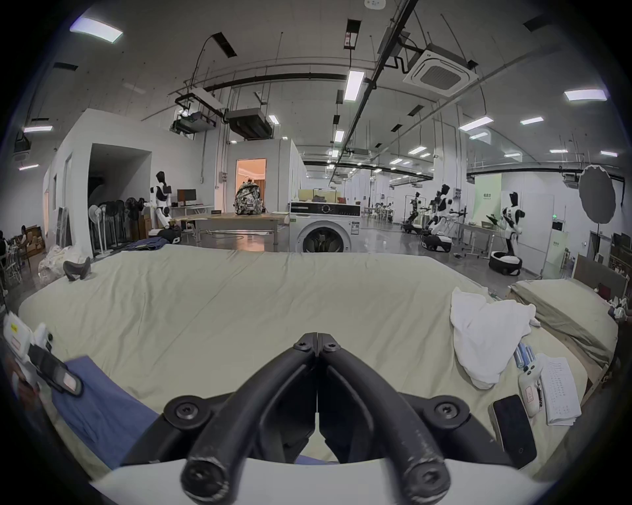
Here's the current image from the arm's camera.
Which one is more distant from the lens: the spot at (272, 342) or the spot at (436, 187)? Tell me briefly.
Probably the spot at (436, 187).
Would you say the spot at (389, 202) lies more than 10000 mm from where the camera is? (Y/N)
N.
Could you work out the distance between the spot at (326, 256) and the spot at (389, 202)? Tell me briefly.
Somewhere around 7220 mm.
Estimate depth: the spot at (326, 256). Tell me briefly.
Looks like 949 mm.
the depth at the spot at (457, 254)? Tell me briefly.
3357 mm, roughly.
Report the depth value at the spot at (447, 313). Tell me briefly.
443 mm.
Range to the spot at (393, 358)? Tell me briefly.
314 mm or so.
